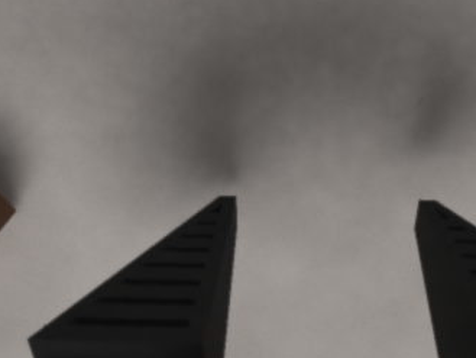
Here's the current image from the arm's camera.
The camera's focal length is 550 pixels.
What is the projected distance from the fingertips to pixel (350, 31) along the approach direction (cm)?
2.9
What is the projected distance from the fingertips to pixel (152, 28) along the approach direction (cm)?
2.1
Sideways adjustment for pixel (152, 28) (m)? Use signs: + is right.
-0.045
